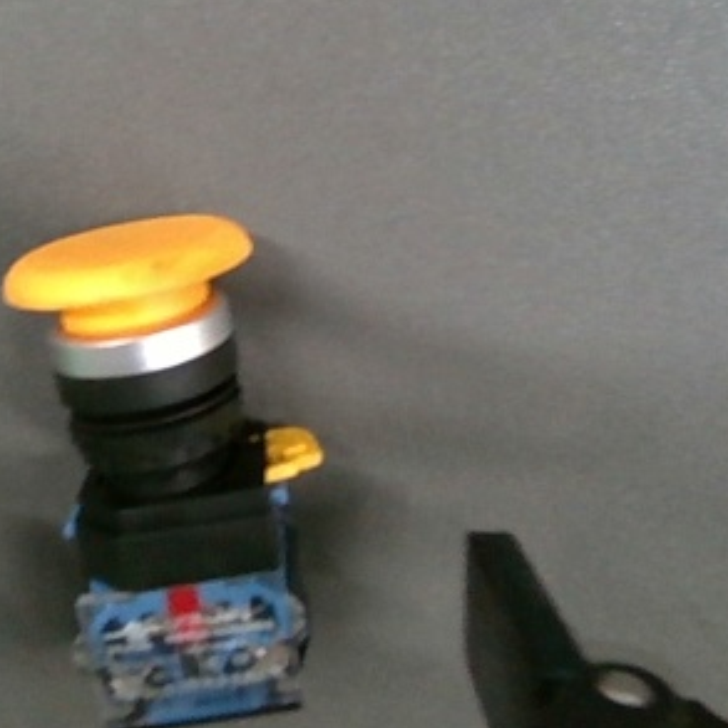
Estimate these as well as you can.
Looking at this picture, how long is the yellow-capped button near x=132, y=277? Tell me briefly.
Looks like 3.8 cm.
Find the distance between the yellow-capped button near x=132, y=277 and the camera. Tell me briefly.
About 14.5 cm.
